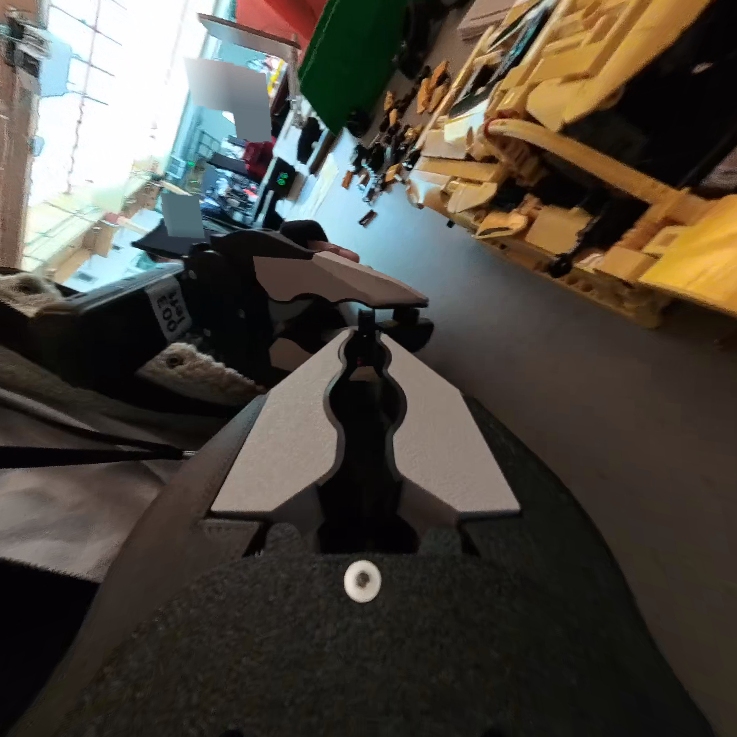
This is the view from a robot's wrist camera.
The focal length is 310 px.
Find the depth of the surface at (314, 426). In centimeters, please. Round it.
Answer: 8 cm
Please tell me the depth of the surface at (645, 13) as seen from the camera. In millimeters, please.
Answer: 80 mm
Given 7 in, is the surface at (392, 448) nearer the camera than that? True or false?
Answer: True
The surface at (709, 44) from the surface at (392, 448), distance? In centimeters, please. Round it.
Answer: 15 cm
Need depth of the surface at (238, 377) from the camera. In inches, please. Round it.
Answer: 12 in
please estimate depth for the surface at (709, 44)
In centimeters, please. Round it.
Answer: 9 cm
